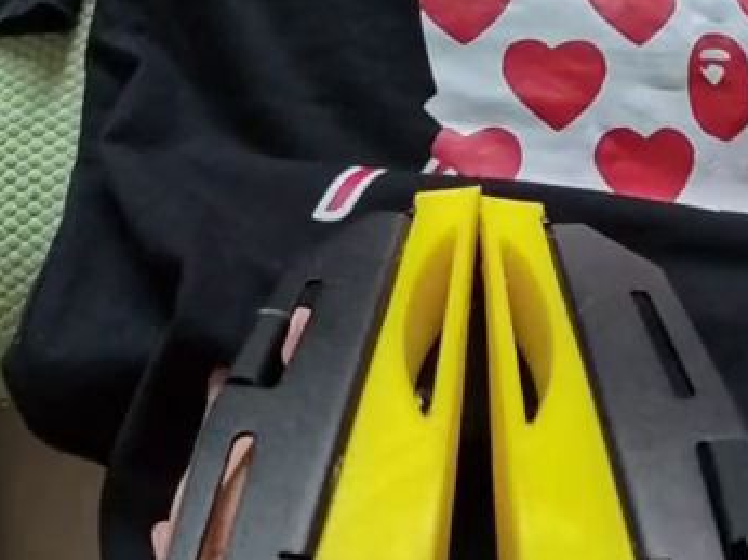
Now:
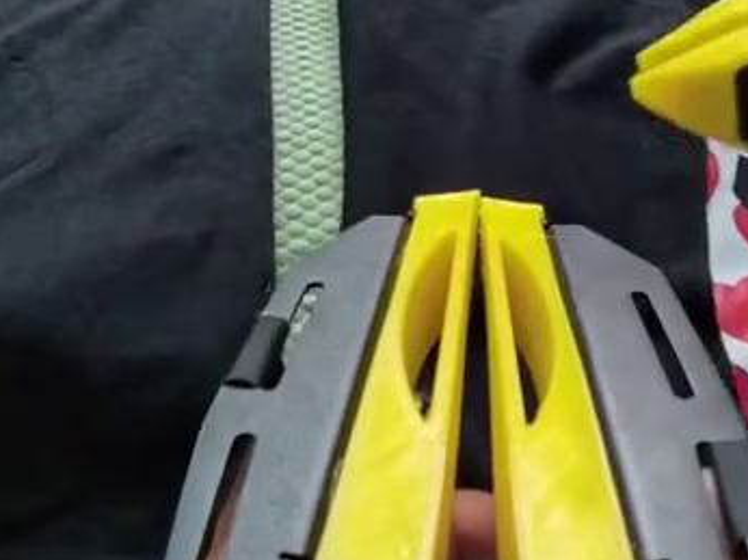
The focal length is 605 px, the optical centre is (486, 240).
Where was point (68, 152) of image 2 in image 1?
out of view
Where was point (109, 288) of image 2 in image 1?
out of view
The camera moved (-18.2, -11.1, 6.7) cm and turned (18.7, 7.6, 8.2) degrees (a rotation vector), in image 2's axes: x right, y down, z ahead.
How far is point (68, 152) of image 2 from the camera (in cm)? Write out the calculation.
Match in image 1: out of view, so can't triangulate
Depth ≈ 19.9 cm
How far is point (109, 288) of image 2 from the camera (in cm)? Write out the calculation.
Match in image 1: out of view, so can't triangulate
Depth ≈ 17.2 cm
